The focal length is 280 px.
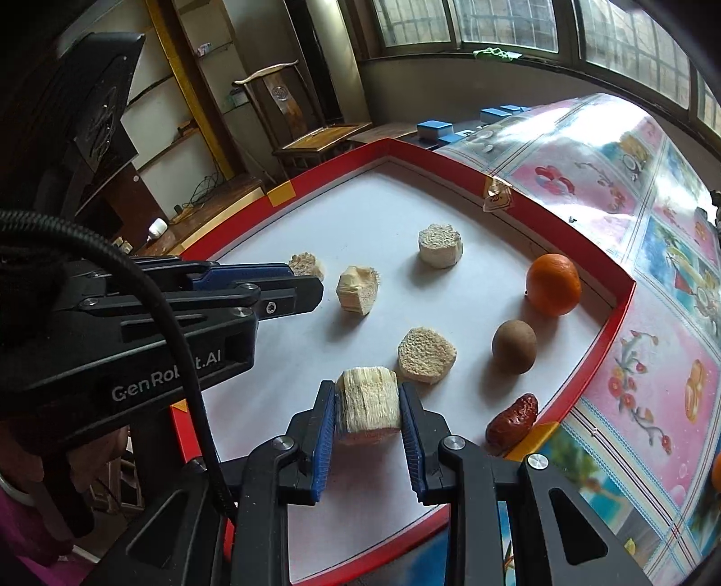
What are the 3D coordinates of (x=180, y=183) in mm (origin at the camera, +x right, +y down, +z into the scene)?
(-1247, -933, 1424)

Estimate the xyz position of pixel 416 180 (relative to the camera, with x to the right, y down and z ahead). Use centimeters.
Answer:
(4.9, -13.0, 23.2)

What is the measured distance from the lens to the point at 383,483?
0.365ft

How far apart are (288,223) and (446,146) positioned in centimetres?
19.5

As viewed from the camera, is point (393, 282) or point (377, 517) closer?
point (377, 517)

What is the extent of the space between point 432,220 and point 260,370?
0.161 m

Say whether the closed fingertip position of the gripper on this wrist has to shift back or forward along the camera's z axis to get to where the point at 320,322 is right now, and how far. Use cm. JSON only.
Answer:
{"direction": "forward", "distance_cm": 3.5}

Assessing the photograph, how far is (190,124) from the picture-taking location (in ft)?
3.822

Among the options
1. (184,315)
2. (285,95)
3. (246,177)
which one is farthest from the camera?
(246,177)

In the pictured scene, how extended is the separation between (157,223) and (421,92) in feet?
6.010

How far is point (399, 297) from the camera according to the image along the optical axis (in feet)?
0.535

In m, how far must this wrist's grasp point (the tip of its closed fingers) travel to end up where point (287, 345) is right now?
0.060

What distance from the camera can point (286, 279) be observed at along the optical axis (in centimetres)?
12.5

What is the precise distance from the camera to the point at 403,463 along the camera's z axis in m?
0.115

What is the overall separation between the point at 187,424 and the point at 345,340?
0.345 feet

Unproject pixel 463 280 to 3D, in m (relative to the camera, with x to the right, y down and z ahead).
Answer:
(0.062, -0.024, 0.161)

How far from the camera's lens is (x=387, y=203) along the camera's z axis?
0.721ft

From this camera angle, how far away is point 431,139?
0.298 metres

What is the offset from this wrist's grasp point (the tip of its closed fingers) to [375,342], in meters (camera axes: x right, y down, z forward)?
(0.006, -0.024, 0.021)

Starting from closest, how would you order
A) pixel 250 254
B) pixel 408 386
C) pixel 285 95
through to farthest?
pixel 408 386 → pixel 250 254 → pixel 285 95

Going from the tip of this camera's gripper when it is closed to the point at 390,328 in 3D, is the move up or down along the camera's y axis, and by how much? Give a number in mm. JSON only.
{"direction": "up", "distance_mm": 32}

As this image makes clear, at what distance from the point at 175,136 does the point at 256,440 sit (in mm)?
1986

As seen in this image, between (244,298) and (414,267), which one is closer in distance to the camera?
(244,298)

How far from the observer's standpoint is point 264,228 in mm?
239

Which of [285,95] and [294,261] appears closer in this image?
[294,261]

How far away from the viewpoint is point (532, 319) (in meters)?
0.139

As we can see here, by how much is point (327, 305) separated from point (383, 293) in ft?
0.114
